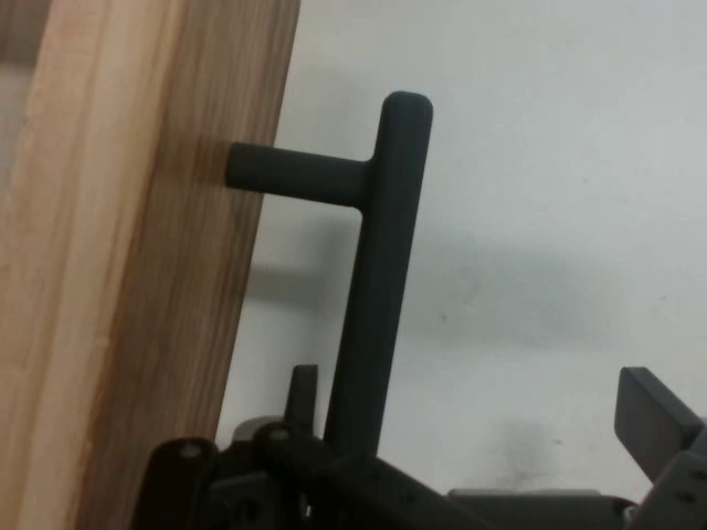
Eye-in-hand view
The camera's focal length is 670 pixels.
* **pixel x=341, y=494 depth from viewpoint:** 4.2 in
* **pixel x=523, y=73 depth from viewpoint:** 10.4 in
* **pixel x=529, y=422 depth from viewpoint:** 9.7 in
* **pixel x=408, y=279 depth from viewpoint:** 10.0 in
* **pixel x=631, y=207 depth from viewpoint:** 10.0 in
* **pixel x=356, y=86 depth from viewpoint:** 10.5 in
